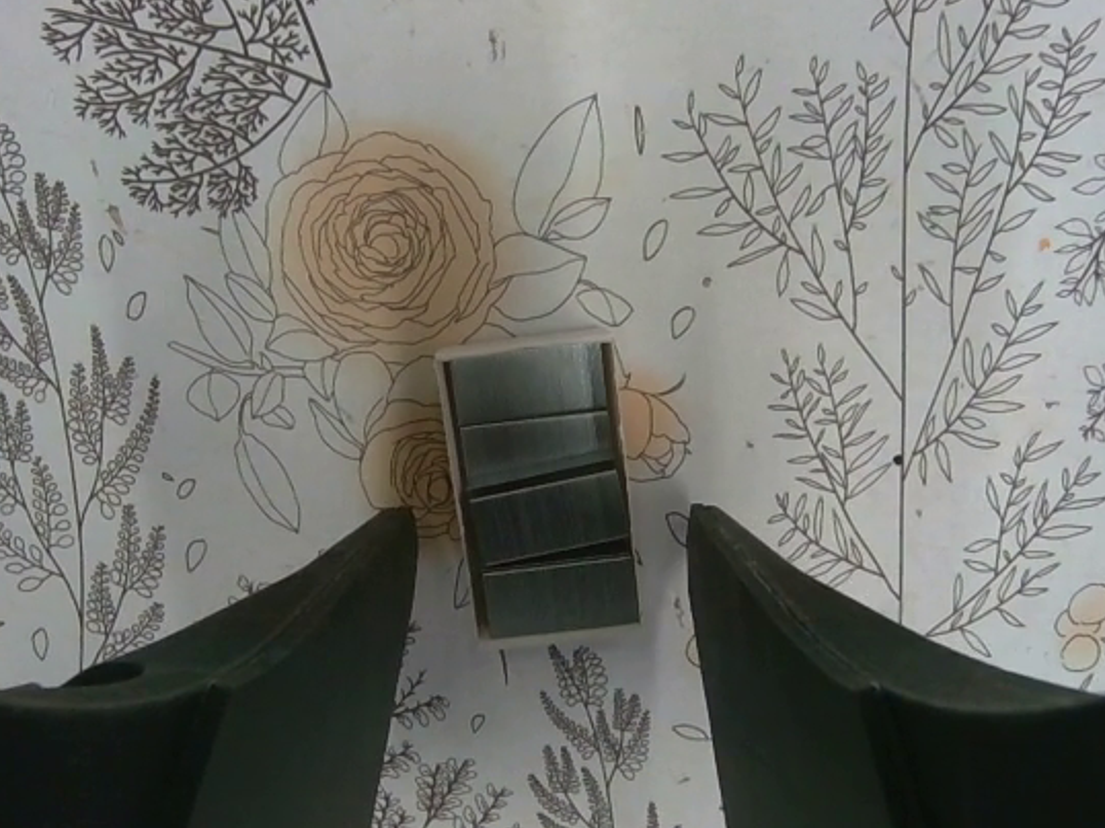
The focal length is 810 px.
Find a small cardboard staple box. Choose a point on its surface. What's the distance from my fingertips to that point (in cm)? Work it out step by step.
Where the fingertips would meet: pixel (549, 524), depth: about 14.9 cm
Small cardboard staple box: pixel (530, 416), depth: about 13.8 cm
Forward = object depth - fingertip depth = 13.8 - 14.9 = -1.1 cm
Right of the fingertips: about -0.3 cm
Down from the fingertips: about -2.0 cm
Distance = sqrt(forward^2 + right^2 + down^2) = sqrt((-1.1)^2 + (-0.3)^2 + (-2.0)^2) = 2.3 cm
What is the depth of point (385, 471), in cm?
15.1
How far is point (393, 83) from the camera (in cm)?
13.7
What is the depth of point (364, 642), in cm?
10.8
